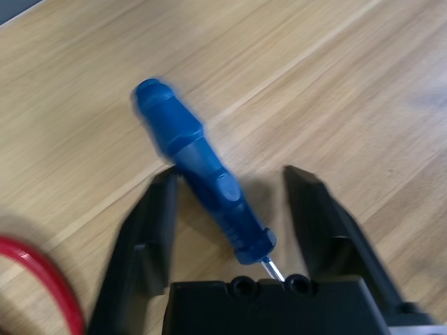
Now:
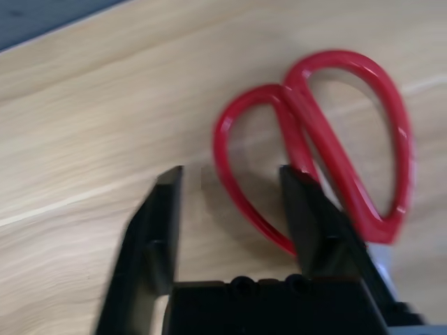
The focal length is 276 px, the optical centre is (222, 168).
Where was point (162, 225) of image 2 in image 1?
on the gripper
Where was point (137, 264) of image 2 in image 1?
on the gripper
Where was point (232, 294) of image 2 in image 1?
on the gripper
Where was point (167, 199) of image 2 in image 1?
on the gripper
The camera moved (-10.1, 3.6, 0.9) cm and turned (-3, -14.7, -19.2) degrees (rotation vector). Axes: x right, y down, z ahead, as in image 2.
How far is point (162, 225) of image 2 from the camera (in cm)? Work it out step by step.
In image 1: it moves with the camera, so can't triangulate
Depth ≈ 8.8 cm
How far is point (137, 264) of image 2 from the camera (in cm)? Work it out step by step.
In image 1: it moves with the camera, so can't triangulate
Depth ≈ 7.4 cm
